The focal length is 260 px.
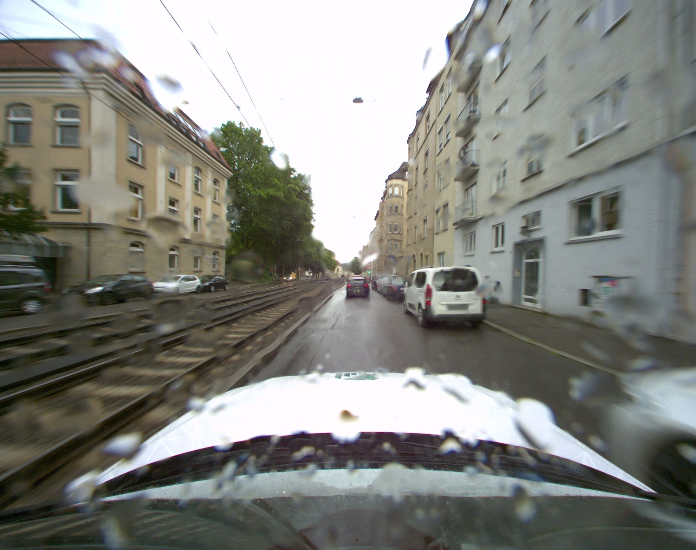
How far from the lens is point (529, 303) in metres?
10.4

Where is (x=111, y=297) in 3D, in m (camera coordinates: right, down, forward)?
(-11.63, 1.17, 12.57)

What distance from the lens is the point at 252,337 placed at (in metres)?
6.17

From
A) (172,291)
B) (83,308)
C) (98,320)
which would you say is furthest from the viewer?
(172,291)

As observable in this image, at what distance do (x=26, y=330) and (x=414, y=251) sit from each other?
27.1 metres

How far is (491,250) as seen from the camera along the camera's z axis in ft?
41.7

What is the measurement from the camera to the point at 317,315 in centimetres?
995

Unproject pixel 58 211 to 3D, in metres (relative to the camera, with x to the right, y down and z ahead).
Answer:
(-19.36, -4.04, 17.10)

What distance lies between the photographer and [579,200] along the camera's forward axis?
8.46m

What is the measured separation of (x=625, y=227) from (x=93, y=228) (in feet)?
84.0

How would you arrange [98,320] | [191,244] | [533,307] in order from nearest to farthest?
[98,320]
[533,307]
[191,244]

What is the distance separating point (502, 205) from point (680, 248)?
705 cm

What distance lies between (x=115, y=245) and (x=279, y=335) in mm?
18775

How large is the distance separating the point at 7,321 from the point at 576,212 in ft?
59.6

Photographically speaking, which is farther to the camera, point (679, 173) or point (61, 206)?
point (61, 206)

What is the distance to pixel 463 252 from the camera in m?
16.2

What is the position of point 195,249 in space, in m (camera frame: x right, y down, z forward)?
(-16.32, -2.41, 27.03)

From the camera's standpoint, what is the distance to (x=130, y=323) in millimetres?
7898

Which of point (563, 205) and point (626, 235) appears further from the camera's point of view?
point (563, 205)

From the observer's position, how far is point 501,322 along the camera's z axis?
24.1 feet

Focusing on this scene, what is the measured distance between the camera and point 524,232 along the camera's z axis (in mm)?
9914

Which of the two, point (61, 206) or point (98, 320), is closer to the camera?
point (98, 320)

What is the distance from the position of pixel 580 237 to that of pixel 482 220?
6.06m
